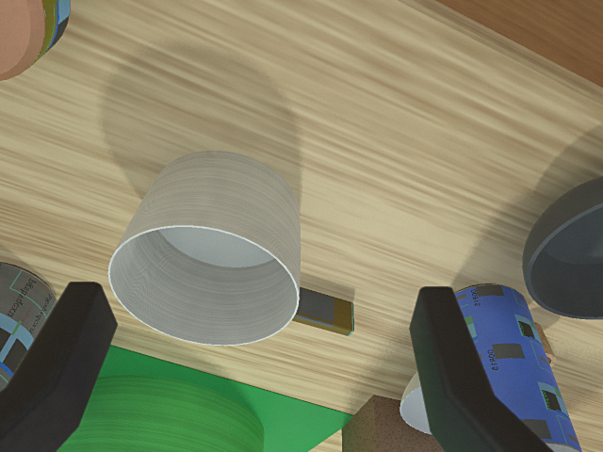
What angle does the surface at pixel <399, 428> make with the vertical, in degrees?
approximately 0 degrees
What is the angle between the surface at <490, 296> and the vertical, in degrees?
approximately 0 degrees
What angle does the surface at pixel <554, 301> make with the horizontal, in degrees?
approximately 82 degrees
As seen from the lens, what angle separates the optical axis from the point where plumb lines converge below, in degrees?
approximately 44 degrees
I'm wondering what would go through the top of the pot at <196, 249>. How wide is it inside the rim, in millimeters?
approximately 105mm
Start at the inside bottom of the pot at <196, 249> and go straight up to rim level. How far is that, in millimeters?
approximately 64mm
